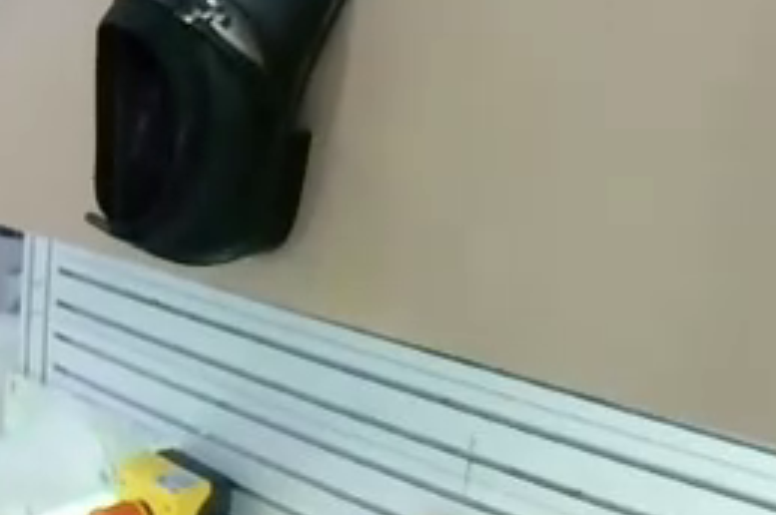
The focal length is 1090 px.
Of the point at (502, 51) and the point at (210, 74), the point at (210, 74) is higher.
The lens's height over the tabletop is 408 millimeters.
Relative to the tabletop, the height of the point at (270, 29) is 49 millimeters.
